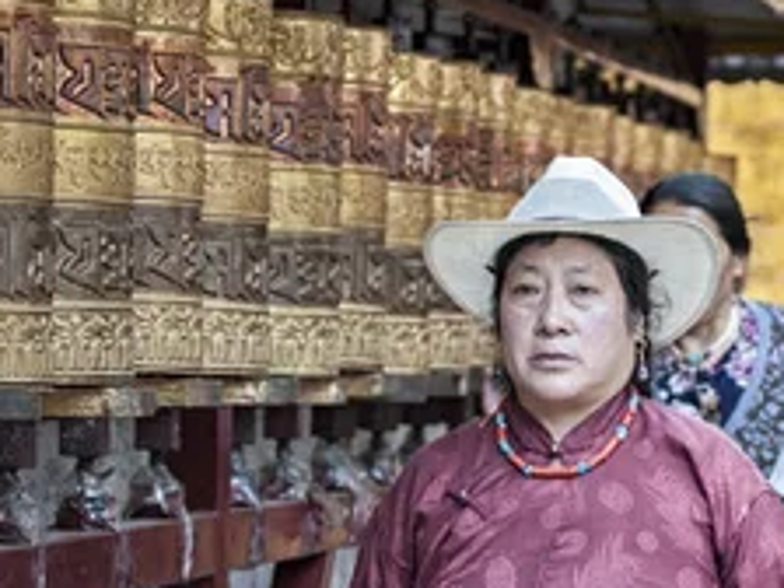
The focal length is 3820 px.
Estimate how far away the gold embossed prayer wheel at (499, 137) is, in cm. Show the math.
Edge pixels: (504, 75), (501, 214)
Physical span ≈ 26.9 cm
Span in pixels = √((504 − 501)² + (214 − 75)²) = 139 px
Distance from the camera = focal length × physical span / span in pixels = 3820 × 26.9 / 139 = 739.3 cm
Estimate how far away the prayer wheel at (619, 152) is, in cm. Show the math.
Edge pixels: (604, 112), (635, 193)
Physical span ≈ 20.8 cm
Span in pixels = √((635 − 604)² + (193 − 112)²) = 87 px
Distance from the camera = focal length × physical span / span in pixels = 3820 × 20.8 / 87 = 913.3 cm
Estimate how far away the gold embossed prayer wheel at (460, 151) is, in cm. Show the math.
Edge pixels: (459, 63), (454, 219)
Physical span ≈ 28.6 cm
Span in pixels = √((459 − 454)² + (219 − 63)²) = 156 px
Distance from the camera = focal length × physical span / span in pixels = 3820 × 28.6 / 156 = 700.3 cm
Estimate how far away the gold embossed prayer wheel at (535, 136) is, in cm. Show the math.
Edge pixels: (521, 88), (524, 191)
Physical span ≈ 21.1 cm
Span in pixels = √((524 − 521)² + (191 − 88)²) = 103 px
Distance from the camera = focal length × physical span / span in pixels = 3820 × 21.1 / 103 = 782.5 cm
